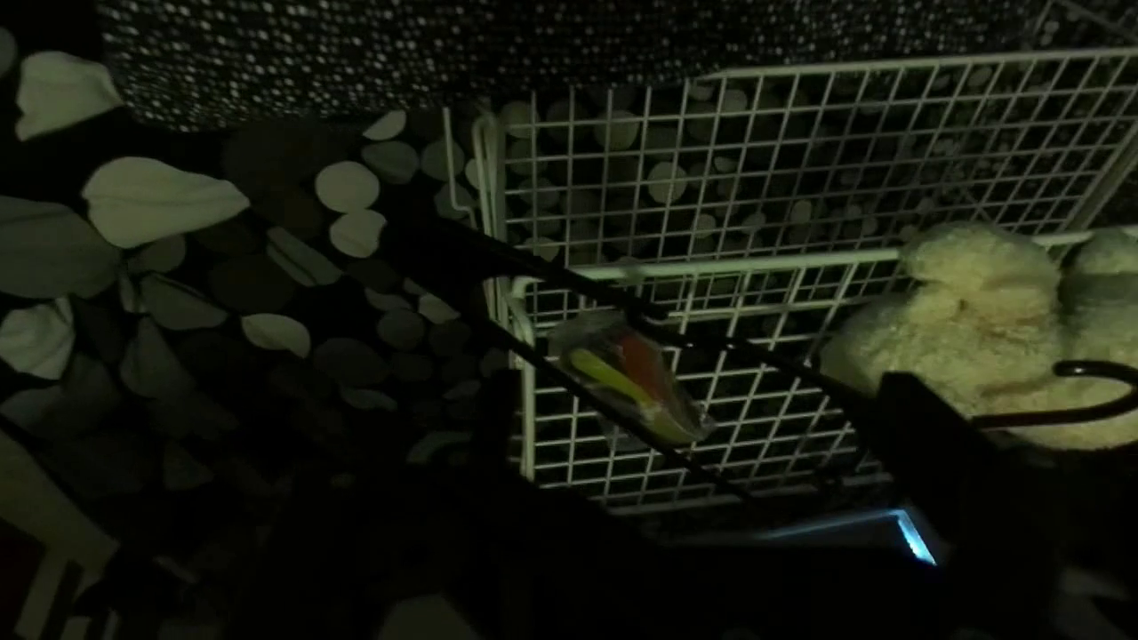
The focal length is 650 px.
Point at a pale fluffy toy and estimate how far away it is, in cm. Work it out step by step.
Position in the image: (973, 332)
Endpoints: (974, 414), (991, 226)
Span in the image = sqrt((991 - 974)^2 + (414 - 226)^2) = 189 px
Physical span ≈ 9.0 cm
Distance = focal length * physical span / span in the image = 650 * 9.0 / 189 = 31.0 cm
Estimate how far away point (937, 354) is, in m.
0.309
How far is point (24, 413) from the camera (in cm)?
65.6
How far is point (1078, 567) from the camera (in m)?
0.114
